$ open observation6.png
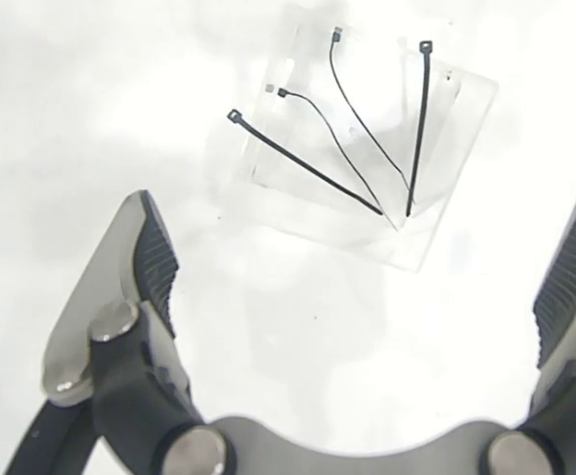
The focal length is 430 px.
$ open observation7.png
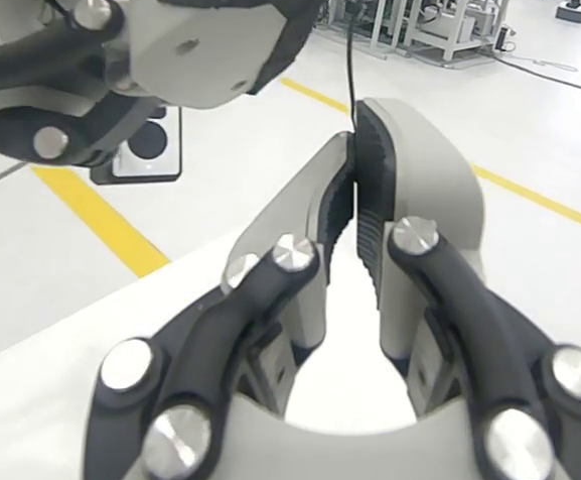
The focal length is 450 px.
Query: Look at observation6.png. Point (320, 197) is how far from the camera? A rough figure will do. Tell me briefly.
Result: Depth: 227 millimetres.
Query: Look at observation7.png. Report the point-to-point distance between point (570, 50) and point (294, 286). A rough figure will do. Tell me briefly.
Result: About 5551 millimetres apart.
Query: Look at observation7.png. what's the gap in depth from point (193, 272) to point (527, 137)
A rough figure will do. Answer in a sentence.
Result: My estimate is 2024 millimetres.
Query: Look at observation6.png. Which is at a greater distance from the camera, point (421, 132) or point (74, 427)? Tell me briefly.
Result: Looks like point (421, 132).
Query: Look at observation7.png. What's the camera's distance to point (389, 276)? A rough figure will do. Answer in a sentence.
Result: The depth is 90 millimetres.
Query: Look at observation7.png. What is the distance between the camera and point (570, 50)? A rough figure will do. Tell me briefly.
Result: 4226 millimetres.
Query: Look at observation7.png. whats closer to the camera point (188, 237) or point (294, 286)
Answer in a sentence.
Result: Point (294, 286) is nearer the lens.
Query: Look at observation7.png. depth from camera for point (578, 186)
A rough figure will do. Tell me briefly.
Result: Around 2067 millimetres.
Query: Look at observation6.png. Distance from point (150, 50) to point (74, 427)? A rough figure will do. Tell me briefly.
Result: About 172 millimetres.
